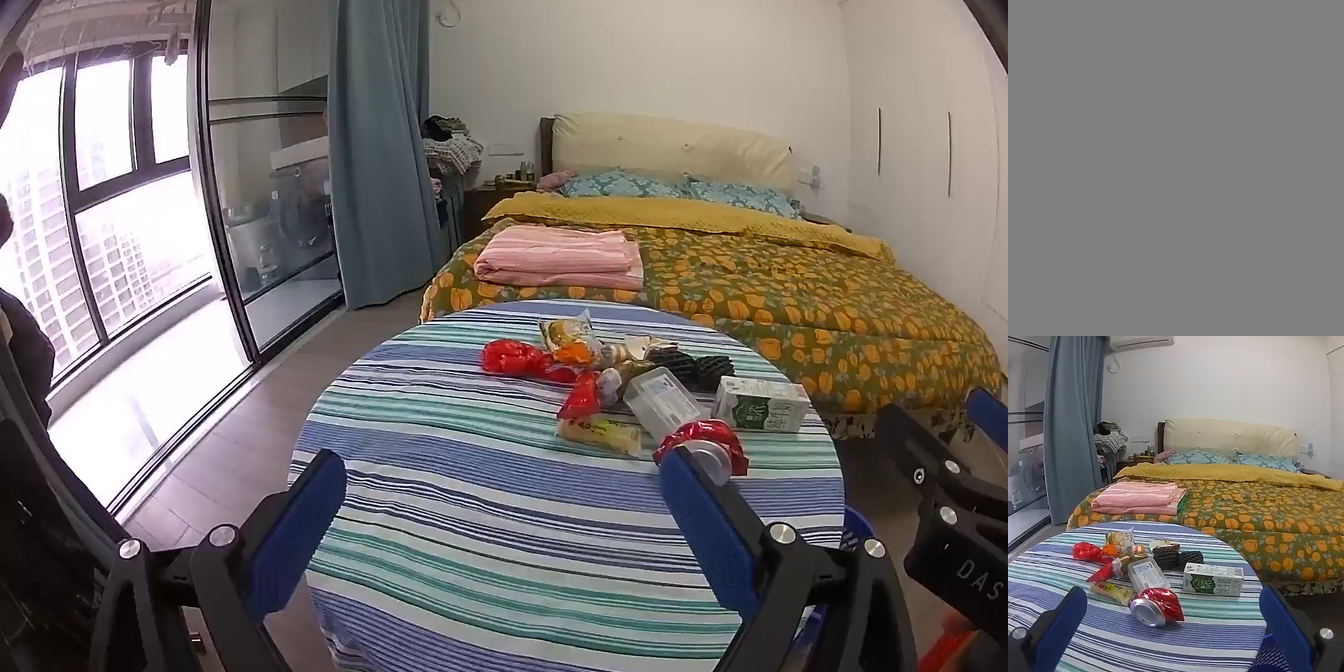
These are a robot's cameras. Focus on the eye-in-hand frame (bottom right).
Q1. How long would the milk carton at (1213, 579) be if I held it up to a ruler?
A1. 120 mm.

